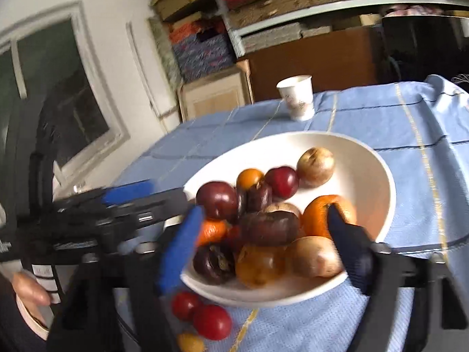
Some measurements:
From where the picture was taken, the white bowl is about 0.185 m away.
From the image, the width of the paper cup is estimated at 0.065 m.
The paper cup sits 0.411 m from the camera.
